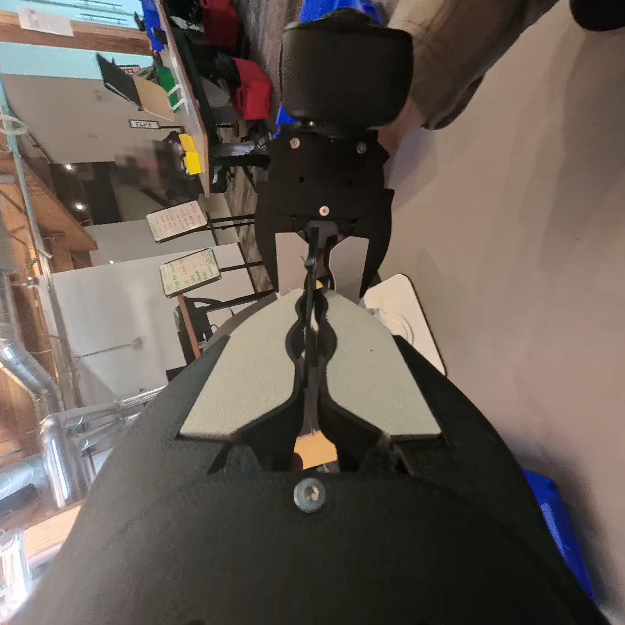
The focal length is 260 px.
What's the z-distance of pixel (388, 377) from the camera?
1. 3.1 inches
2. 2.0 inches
1
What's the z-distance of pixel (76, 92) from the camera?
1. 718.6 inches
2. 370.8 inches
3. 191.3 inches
3
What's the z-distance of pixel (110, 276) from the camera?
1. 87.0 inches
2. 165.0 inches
2
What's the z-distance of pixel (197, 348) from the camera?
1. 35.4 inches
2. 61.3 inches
2
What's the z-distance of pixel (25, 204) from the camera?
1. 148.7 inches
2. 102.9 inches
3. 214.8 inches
1
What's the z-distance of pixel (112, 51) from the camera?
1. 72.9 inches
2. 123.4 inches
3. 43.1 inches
2
